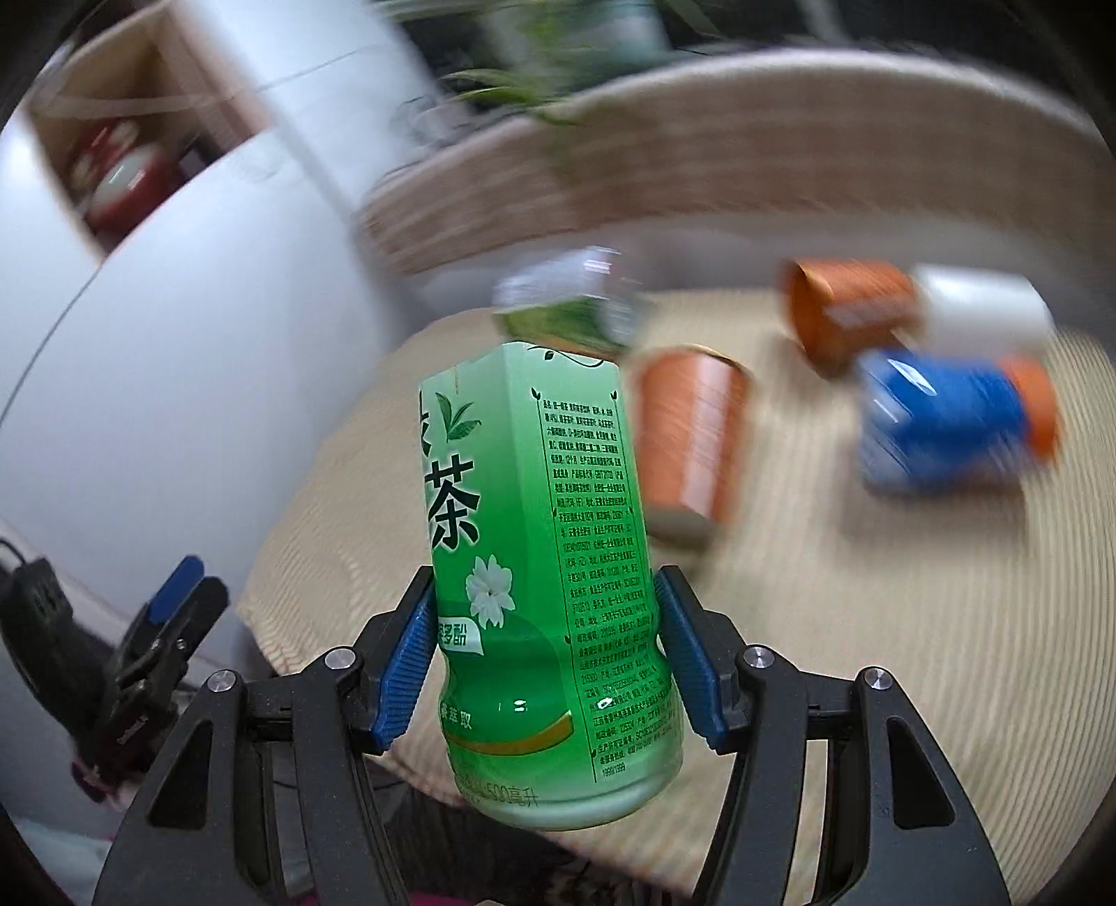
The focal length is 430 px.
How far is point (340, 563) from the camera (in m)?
0.340
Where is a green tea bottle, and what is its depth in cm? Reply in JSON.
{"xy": [559, 706], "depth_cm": 8.1}
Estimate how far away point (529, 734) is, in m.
0.078
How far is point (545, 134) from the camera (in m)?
0.313
